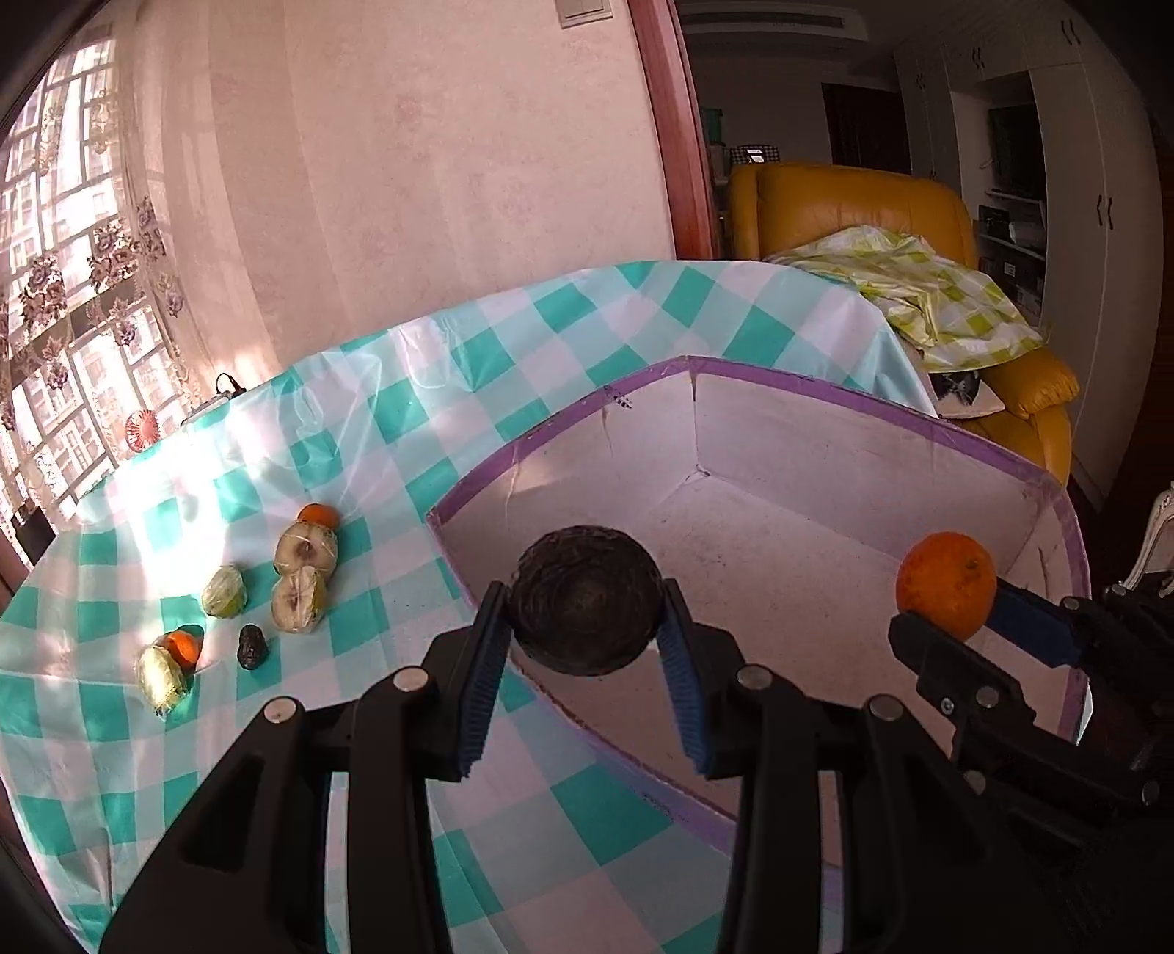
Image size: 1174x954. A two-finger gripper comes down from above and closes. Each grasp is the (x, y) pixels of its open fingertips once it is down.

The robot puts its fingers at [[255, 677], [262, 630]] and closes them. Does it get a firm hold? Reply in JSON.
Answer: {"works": true}

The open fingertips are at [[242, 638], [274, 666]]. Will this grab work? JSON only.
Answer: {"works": true}

